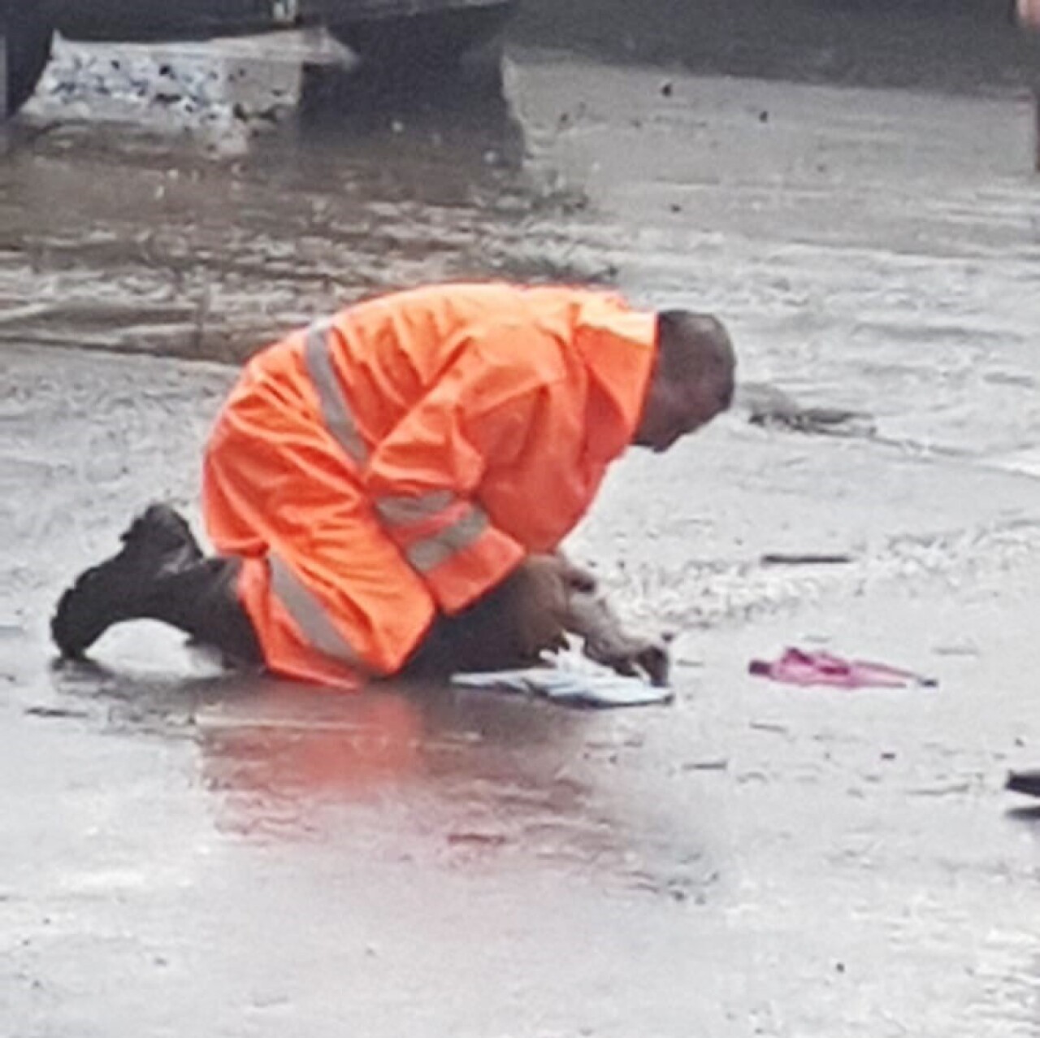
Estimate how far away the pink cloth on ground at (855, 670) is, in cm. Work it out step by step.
Endpoints: (753, 661), (938, 685)
Physical size ≈ 36.0 cm
Size in pixels = √((938 - 753)² + (685 - 661)²) = 187 px
Focal length ≈ 6320 px
Depth = focal length × physical size / size in pixels = 6320 × 36.0 / 187 = 1216.7 cm
